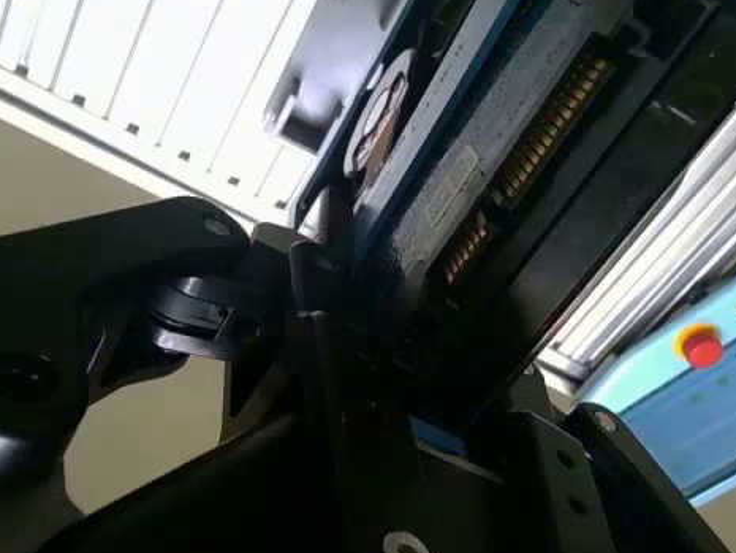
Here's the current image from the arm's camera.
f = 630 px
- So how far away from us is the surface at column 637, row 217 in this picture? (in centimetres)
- 9.6 centimetres
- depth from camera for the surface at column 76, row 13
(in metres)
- 0.414 metres
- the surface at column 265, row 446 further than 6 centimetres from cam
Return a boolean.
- true
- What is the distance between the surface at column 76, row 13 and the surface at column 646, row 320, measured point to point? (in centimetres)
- 50.8 centimetres
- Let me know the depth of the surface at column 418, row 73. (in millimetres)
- 155 millimetres
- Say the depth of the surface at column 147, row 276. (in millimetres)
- 94 millimetres
